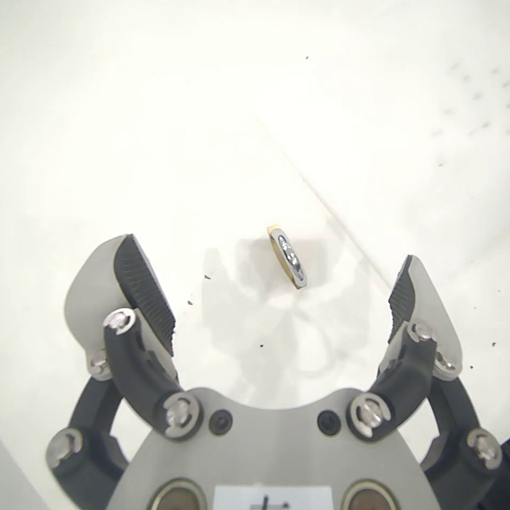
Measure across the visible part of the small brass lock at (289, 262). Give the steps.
Physical size: about 5.1 cm
Opposite edges: (271, 225), (302, 287)
Apparent size = sqrt((302 - 271)^2 + (287 - 225)^2) = 69 px
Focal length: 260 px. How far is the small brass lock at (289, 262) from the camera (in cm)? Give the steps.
Distance from the camera = focal length * physical size / apparent size = 260 * 5.1 / 69 = 19.2 cm
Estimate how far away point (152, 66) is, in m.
0.195
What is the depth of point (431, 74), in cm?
20.1
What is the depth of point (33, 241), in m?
0.192
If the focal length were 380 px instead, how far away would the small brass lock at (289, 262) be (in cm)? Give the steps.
Distance from the camera = focal length * physical size / apparent size = 380 * 5.1 / 69 = 28.1 cm
